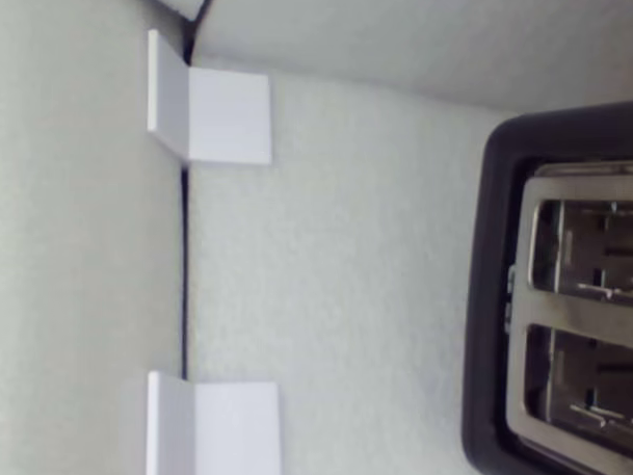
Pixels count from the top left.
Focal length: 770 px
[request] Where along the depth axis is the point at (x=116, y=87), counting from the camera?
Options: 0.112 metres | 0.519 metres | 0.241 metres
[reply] 0.519 metres
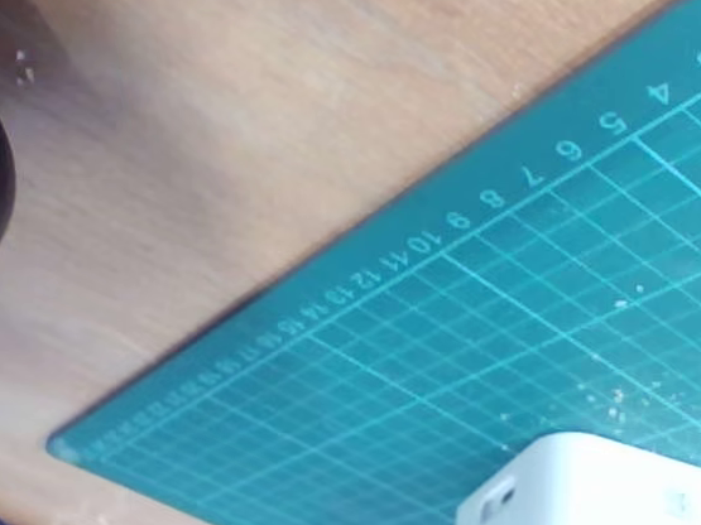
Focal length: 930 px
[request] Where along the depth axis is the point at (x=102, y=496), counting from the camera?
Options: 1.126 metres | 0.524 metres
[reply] 0.524 metres
